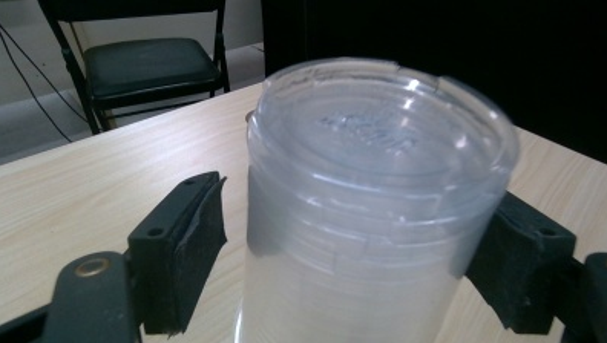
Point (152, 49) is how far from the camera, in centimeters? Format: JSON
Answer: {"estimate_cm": 111.1}
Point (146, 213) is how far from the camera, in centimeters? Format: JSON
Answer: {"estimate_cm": 28.5}
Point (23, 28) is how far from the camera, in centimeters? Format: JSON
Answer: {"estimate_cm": 102.2}
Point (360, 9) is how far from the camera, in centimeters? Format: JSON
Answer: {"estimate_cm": 115.4}
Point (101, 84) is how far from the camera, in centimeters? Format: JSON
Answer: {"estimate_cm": 92.0}
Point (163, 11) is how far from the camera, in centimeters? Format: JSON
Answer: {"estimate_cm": 87.1}
